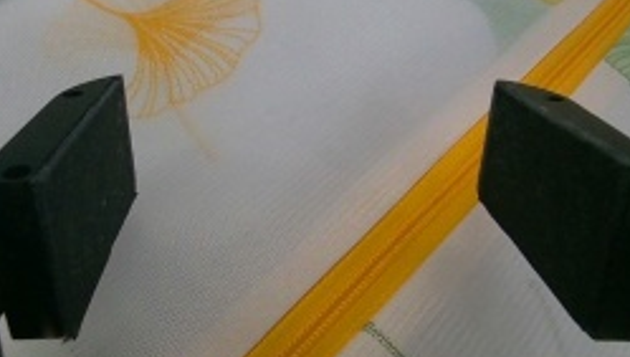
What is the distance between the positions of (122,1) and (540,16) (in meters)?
0.119

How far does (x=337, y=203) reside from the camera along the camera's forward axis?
130 millimetres

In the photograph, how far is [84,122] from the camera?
0.247 feet

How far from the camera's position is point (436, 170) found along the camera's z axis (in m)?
0.137

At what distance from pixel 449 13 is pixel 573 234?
9.1 centimetres

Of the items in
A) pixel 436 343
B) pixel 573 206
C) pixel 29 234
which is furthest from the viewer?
pixel 436 343

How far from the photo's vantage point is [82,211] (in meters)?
0.074

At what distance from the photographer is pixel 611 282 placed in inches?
3.12

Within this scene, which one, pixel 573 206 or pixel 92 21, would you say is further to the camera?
pixel 92 21

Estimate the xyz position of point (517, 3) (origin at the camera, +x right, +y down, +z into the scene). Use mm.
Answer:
(59, -51, 162)

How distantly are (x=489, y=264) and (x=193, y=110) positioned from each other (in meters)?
0.078

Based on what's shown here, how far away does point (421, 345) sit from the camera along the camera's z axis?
12.1 centimetres

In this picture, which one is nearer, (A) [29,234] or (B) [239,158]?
(A) [29,234]

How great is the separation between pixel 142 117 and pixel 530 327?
0.328 feet

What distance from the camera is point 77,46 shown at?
0.133 meters

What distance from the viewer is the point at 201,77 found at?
5.34 inches

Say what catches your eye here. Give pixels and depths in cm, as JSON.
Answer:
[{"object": "cloth", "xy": [304, 16], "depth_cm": 14.8}]

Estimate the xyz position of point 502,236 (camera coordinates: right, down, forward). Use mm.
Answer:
(43, 13, 134)
